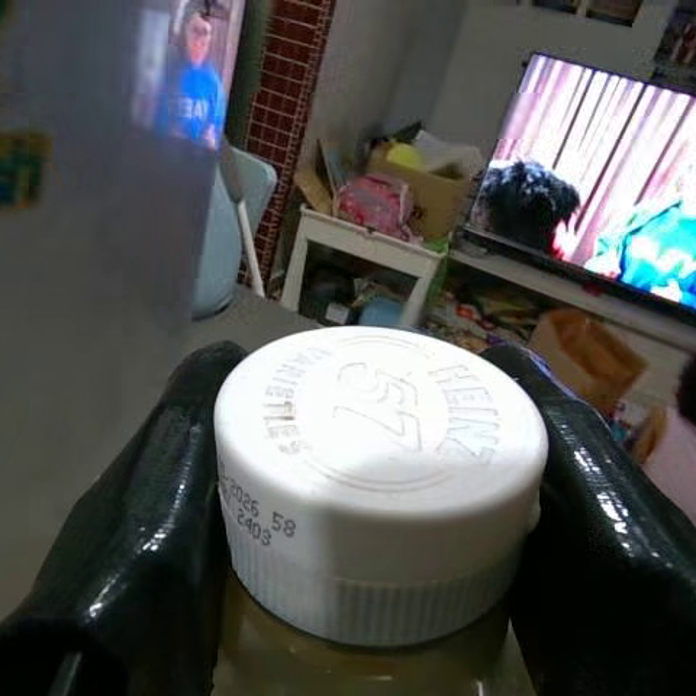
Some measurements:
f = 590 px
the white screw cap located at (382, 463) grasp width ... 34mm.
